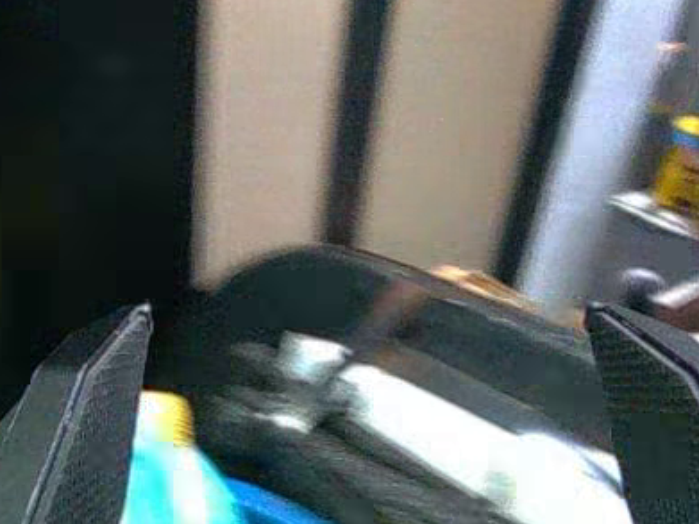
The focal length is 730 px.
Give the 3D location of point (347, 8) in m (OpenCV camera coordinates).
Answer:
(-0.002, -0.278, 0.785)

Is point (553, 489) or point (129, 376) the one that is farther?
point (553, 489)

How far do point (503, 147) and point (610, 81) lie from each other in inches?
7.28

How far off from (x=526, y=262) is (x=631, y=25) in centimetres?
36.2

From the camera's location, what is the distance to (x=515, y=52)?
0.948 m

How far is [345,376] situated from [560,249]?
0.854m

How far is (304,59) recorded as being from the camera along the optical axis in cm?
78.8

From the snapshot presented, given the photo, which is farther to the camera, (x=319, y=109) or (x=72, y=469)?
(x=319, y=109)

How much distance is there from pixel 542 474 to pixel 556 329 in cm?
8.4

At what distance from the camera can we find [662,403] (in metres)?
0.094

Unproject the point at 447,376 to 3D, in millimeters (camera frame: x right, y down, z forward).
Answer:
(49, 58, 378)

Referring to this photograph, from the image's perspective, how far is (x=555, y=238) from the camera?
1142mm

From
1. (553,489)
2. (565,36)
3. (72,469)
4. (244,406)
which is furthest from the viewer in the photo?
(565,36)

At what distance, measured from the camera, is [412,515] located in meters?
0.333

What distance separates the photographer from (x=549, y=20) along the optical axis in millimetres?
959

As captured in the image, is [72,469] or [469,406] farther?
[469,406]

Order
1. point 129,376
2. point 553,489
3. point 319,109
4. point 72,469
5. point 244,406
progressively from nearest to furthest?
point 72,469 < point 129,376 < point 553,489 < point 244,406 < point 319,109

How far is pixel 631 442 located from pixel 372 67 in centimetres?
77.1

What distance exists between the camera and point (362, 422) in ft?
1.195

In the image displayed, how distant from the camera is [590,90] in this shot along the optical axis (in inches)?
40.51

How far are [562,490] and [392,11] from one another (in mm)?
618

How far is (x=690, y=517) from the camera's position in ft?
0.284

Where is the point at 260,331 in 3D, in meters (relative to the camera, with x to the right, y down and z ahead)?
(-0.055, 0.042, 0.442)
